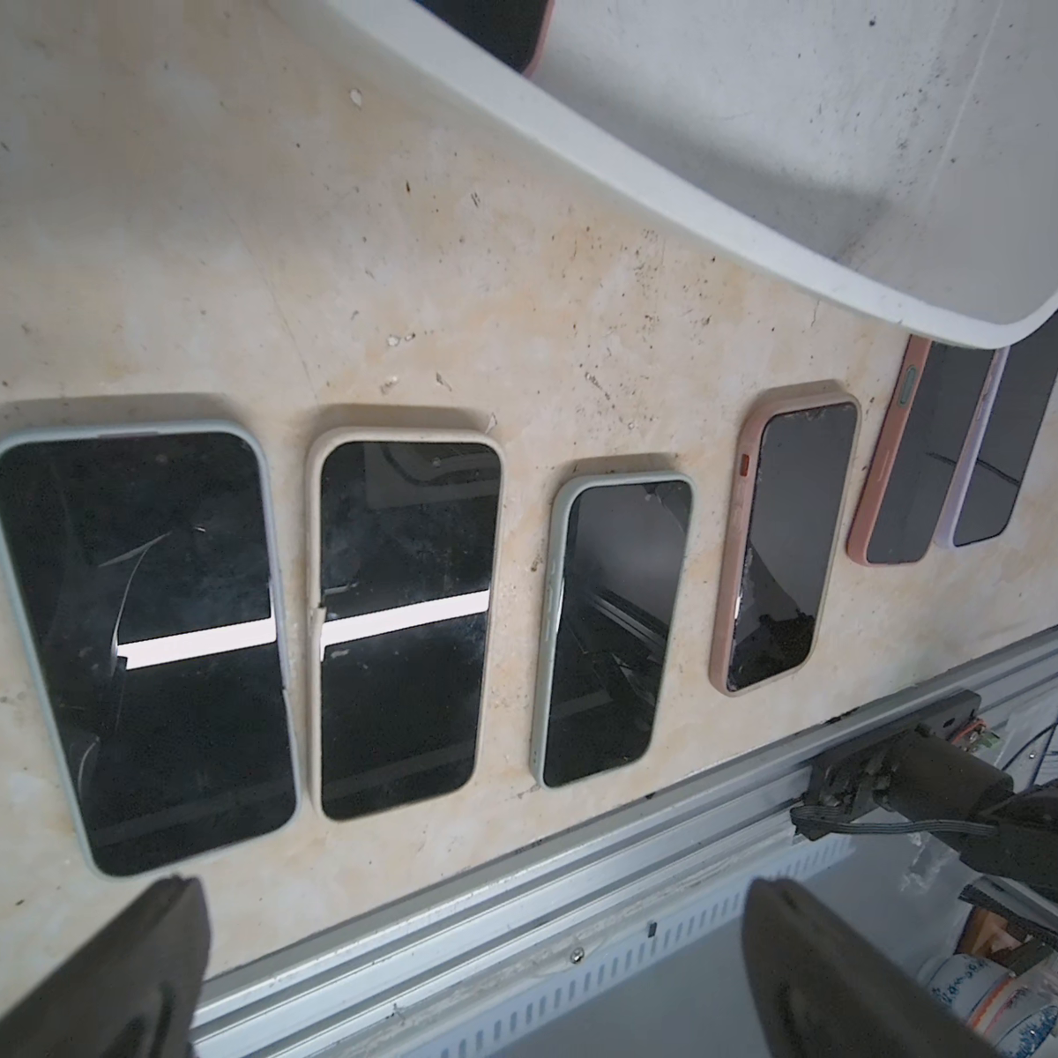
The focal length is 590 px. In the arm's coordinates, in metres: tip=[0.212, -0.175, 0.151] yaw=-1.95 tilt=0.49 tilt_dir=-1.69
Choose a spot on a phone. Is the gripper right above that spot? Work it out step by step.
Phone: at (622, 516)
Where the gripper would land: (283, 589)
Error right in the image ≈ 0.143 m
Error up in the image ≈ 0.008 m
Image right, in the arm's axes = (cos(yaw), sin(yaw)) = (cos(-1.95), sin(-1.95)) = (-0.370, -0.929)
Image up, in the arm's axes = (-sin(yaw), cos(yaw)) = (0.929, -0.370)
Move = error right × image right + error up × image up = 0.143 × (-0.370, -0.929) + 0.008 × (0.929, -0.370) = (-0.045, -0.136) m
Target = tip + move = (0.212, -0.175) + (-0.045, -0.136) = (0.167, -0.311) m
Length of the move = √((-0.045)² + (-0.136)²) = 0.143 m
Lined up (within 0.02 m)? 0.143 ≥ 0.02, so no
